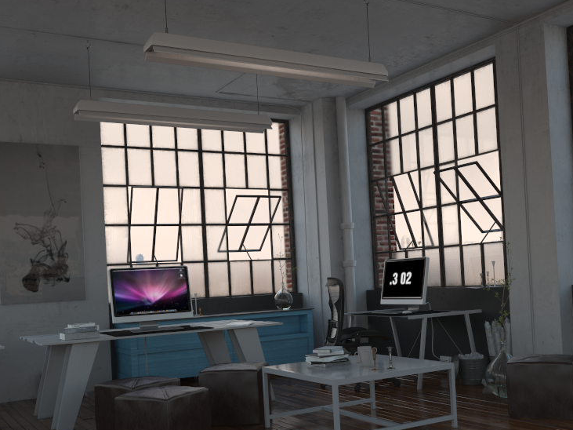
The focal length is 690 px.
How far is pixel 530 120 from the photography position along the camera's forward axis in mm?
6163

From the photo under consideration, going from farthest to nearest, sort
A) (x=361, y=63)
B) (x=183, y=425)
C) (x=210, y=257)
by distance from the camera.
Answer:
1. (x=210, y=257)
2. (x=361, y=63)
3. (x=183, y=425)

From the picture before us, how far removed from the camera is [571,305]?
591 cm

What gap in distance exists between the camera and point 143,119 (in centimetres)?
628

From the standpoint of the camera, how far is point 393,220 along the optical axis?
840 centimetres

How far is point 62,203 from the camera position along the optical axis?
741 centimetres

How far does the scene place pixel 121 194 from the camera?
808cm

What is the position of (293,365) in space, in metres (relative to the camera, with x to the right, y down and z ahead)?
(0.05, 1.11, 5.06)

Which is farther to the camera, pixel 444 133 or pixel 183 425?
pixel 444 133

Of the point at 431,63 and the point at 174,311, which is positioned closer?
the point at 174,311

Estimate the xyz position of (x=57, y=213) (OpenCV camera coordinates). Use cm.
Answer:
(-240, -2, 738)

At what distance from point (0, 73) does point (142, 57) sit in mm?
1484

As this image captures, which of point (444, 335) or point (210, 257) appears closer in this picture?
point (444, 335)

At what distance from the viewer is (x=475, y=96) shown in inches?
284

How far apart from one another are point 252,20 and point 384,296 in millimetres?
3137

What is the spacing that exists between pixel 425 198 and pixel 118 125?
11.8 ft

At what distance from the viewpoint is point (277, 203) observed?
346 inches

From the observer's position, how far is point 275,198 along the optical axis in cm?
872

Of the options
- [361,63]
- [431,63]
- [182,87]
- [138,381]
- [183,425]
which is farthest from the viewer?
[182,87]

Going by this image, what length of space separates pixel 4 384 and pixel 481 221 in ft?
17.1

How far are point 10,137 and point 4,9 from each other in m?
2.00

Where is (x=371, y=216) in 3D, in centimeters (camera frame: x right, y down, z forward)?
(106, 3, 870)

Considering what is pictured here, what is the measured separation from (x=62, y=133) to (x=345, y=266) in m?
3.51
